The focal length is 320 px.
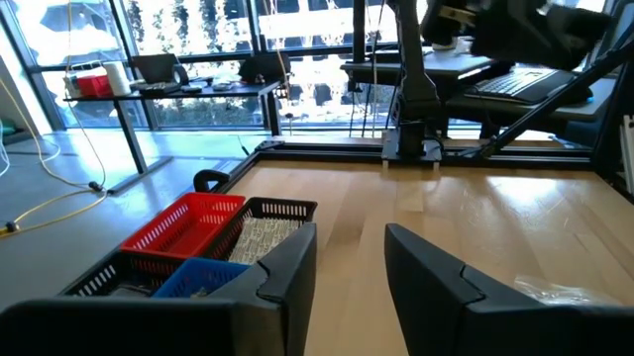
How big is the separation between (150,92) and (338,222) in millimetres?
1983

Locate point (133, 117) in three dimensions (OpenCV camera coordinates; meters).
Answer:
(-2.181, -0.751, 3.720)

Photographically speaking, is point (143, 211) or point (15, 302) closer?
point (15, 302)

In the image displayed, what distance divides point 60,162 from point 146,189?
143.8cm

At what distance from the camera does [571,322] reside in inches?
1.41

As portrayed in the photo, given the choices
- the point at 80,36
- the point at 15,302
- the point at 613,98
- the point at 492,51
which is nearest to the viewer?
the point at 492,51

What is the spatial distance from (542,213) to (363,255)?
30.8cm

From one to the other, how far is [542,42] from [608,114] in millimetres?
438

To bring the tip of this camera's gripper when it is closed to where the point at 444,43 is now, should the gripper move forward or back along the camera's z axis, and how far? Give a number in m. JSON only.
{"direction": "forward", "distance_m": 0.239}

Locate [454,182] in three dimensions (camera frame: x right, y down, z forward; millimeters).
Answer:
(262, 2, 623)

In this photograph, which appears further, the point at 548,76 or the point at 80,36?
the point at 80,36

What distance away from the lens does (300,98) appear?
320.5cm

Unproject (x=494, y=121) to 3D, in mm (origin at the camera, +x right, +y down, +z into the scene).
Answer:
(468, -161, 853)

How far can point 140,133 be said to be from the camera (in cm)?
390.4

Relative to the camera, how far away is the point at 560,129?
2.487ft

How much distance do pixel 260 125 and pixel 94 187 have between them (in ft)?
5.291

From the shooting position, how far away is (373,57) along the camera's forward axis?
3.583 ft

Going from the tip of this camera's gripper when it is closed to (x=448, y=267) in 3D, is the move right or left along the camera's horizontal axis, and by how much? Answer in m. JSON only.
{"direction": "right", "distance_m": 0.019}

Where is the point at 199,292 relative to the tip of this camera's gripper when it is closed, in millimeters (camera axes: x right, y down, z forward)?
(-151, 111, 265)

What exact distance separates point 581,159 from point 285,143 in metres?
0.651

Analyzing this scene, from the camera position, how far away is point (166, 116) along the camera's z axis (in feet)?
11.881

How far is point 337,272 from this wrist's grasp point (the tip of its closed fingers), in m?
0.330

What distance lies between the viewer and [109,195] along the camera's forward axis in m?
2.525

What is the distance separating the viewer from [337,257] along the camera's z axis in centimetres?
45.0

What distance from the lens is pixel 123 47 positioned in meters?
3.337

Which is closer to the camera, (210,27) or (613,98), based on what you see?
(613,98)

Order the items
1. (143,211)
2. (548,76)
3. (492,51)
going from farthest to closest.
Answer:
(143,211)
(548,76)
(492,51)
